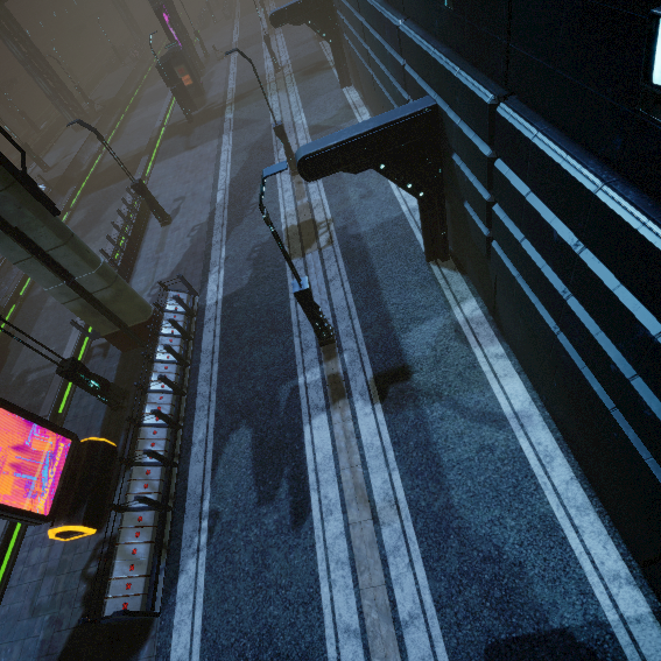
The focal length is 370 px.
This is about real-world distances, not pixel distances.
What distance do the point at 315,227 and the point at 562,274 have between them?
11631mm

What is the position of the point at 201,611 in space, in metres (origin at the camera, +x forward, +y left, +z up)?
(8.27, 2.91, -6.30)

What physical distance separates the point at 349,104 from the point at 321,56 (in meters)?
11.0

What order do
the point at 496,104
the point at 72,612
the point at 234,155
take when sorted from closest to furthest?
the point at 496,104 → the point at 72,612 → the point at 234,155

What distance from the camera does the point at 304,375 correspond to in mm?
11356

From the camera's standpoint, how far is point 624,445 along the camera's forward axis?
542 centimetres

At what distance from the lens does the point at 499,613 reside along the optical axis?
679 centimetres

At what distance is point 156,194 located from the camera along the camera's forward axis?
75.9 ft

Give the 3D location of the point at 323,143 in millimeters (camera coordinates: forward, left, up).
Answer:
(9262, 180, 4602)

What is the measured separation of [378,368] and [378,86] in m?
12.2

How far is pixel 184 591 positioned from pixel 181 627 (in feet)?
2.20

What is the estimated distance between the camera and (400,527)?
8109 mm

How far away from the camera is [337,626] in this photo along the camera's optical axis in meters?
7.38

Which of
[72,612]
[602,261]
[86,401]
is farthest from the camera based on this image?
[86,401]

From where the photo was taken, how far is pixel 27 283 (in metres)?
23.1

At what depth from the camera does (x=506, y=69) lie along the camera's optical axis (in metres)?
5.88

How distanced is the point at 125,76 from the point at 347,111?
4523 centimetres

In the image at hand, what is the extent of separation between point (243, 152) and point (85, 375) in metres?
16.8

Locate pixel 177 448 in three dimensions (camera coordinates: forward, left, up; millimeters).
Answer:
(11100, 4579, -3527)

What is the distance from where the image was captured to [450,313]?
11151 millimetres

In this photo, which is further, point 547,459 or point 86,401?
point 86,401

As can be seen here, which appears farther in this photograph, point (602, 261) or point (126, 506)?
point (126, 506)

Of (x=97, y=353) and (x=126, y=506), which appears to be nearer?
(x=126, y=506)
